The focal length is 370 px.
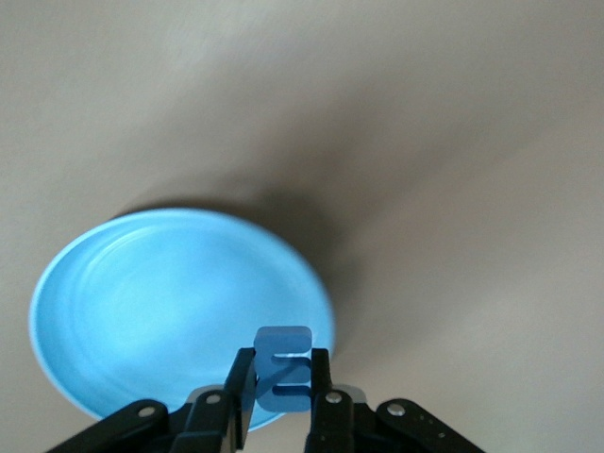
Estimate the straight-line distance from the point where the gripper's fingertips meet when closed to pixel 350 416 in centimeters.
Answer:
6.2

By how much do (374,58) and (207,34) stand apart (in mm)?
94

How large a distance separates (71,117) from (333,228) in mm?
171

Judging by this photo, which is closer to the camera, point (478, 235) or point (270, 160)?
point (270, 160)

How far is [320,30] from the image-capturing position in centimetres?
20.1

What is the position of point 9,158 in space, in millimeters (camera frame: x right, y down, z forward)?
(-172, -42, 211)

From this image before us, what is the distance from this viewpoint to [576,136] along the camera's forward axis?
0.790 feet

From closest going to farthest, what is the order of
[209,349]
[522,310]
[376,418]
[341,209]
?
[376,418]
[341,209]
[209,349]
[522,310]

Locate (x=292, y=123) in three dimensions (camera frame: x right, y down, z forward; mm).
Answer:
(-8, -64, 219)

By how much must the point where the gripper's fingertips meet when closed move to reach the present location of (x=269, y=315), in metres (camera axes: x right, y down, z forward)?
(-0.015, 0.000, 0.102)

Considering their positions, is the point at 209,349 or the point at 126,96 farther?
the point at 209,349

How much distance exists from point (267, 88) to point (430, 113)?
0.101 meters

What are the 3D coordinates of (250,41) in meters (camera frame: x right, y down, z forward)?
(-0.030, -0.104, 0.199)

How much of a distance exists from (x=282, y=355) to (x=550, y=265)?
0.794ft

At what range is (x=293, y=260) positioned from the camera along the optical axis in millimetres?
233

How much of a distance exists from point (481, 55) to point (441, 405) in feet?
0.955

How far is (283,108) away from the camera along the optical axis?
0.215 meters

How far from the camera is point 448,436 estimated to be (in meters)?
0.096

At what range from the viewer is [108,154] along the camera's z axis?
8.49 inches

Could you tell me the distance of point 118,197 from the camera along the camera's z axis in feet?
0.744

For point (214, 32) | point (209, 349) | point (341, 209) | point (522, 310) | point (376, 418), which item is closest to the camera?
point (376, 418)

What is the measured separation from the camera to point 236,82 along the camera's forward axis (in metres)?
0.207

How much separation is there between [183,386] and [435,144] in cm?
25.7

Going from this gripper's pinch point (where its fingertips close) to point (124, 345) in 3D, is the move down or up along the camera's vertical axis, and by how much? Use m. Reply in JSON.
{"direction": "down", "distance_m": 0.022}

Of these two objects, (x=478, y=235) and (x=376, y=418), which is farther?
(x=478, y=235)

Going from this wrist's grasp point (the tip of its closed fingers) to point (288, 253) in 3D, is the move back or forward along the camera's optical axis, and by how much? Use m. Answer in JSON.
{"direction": "forward", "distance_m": 0.066}

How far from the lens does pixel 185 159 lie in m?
0.221
